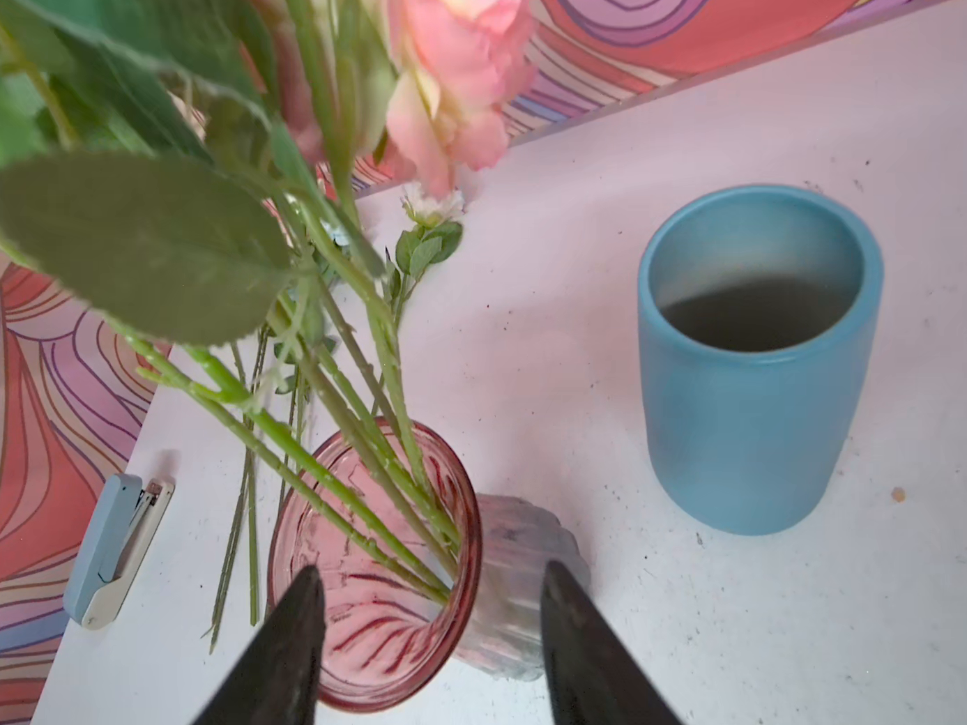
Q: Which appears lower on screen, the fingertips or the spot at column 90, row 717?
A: The spot at column 90, row 717
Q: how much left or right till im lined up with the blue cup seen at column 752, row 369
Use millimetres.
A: Right: 105 mm
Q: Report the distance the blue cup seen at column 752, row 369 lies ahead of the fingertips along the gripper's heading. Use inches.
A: 2.7 in
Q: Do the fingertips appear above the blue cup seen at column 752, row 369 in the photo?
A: No
